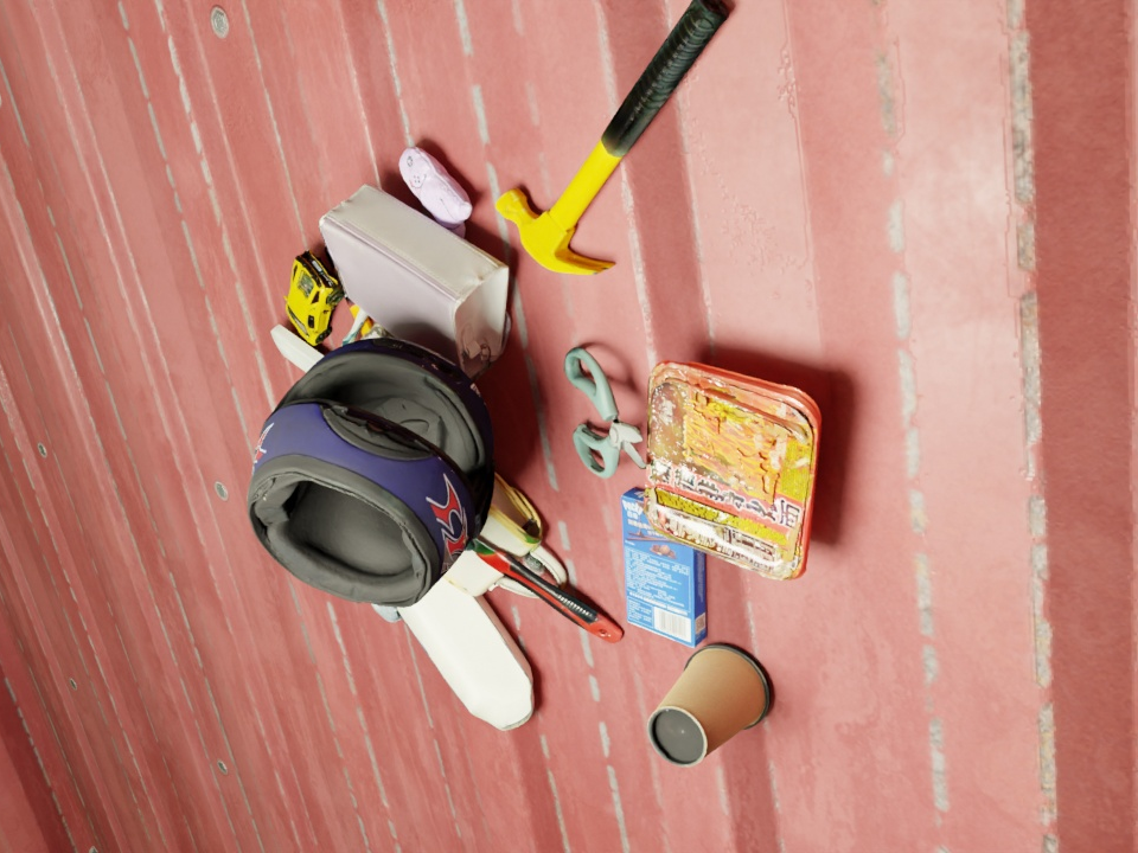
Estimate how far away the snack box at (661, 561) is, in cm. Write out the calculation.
Edge pixels: (640, 487), (647, 630)
Physical span parallel to the image plane ≈ 14.7 cm
Span in the image = √((647 − 640)² + (630 − 487)²) = 143 px
Focal length ≈ 1090 px
Depth = focal length × physical span ÷ span in the image = 1090 × 14.7 ÷ 143 = 112.0 cm
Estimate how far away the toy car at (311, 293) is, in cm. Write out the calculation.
Edge pixels: (311, 251), (311, 345)
Physical span parallel to the image plane ≈ 11.7 cm
Span in the image = 345 − 251 = 94 px
Depth = focal length × physical span ÷ span in the image = 1090 × 11.7 ÷ 94 = 135.7 cm
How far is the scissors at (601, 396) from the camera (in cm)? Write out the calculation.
Edge pixels: (578, 346), (611, 476)
Physical span parallel to the image plane ≈ 13.0 cm
Span in the image = √((611 − 578)² + (476 − 346)²) = 134 px
Depth = focal length × physical span ÷ span in the image = 1090 × 13.0 ÷ 134 = 105.7 cm
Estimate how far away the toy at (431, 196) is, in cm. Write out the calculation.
Edge pixels: (399, 157), (465, 232)
Physical span parallel to the image plane ≈ 10.4 cm
Span in the image = √((465 − 399)² + (232 − 157)²) = 100 px
Depth = focal length × physical span ÷ span in the image = 1090 × 10.4 ÷ 100 = 113.4 cm
